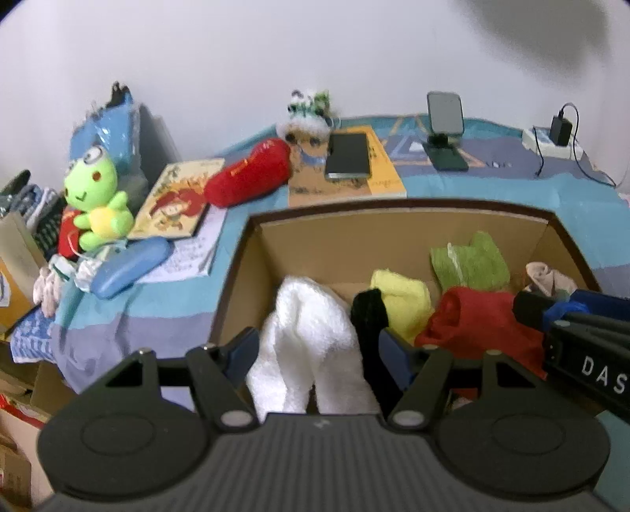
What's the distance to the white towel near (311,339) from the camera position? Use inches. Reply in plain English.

Estimated at 7.6 inches.

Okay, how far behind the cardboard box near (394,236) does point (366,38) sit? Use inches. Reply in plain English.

About 5.9 inches.

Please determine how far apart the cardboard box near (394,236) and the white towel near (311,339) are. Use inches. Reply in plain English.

They're about 5.4 inches apart.

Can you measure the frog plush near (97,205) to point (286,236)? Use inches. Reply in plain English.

Somewhere around 15.2 inches.

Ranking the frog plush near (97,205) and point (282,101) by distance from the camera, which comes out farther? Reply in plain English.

I think point (282,101).

